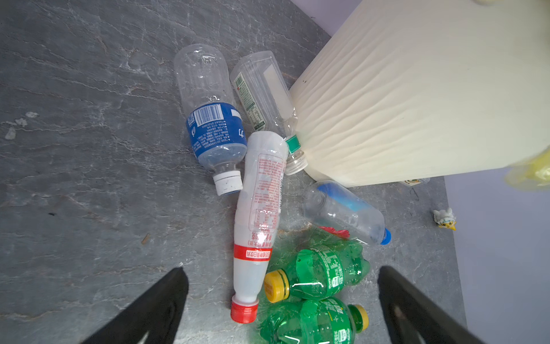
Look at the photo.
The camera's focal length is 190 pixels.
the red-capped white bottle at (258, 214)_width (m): 0.050
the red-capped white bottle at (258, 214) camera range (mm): 220
